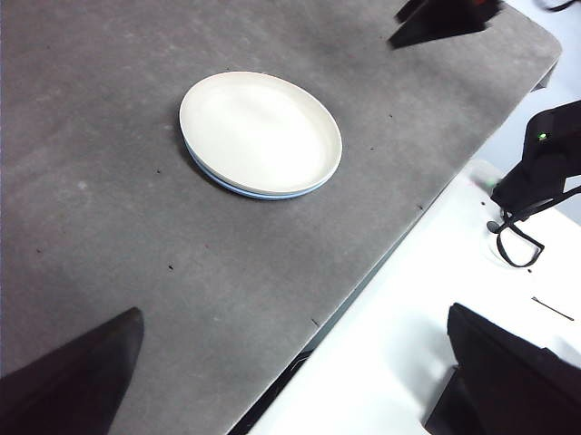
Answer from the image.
Quick one: fingertip distance to the white plate at (259, 131)?
Answer: 17.2in
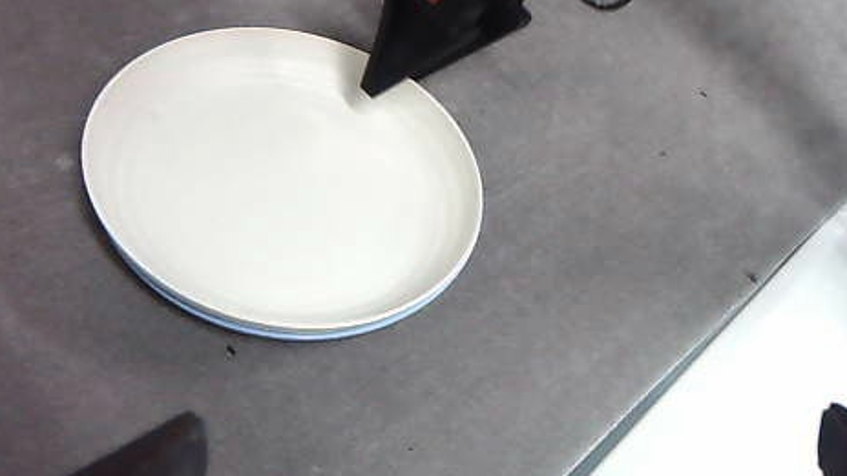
Quick one: fingertip distance to the white plate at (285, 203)?
Answer: 14.3in
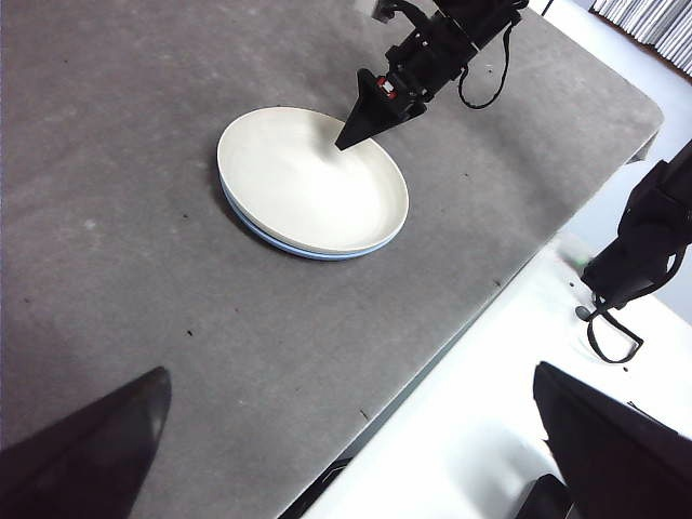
Quick one: fingertip distance to the white plate at (322, 199)?
Answer: 16.2in
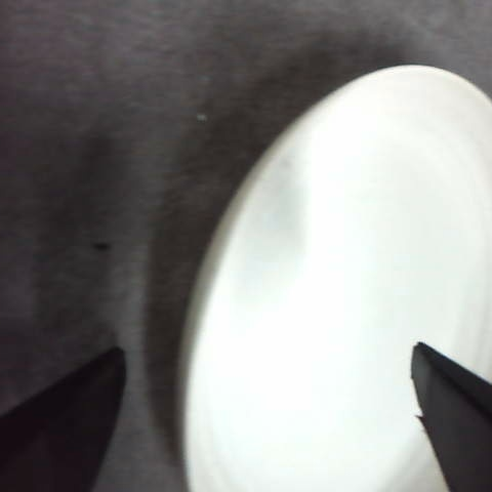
Quick one: fingertip distance to the white plate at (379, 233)?
Answer: 3.7in
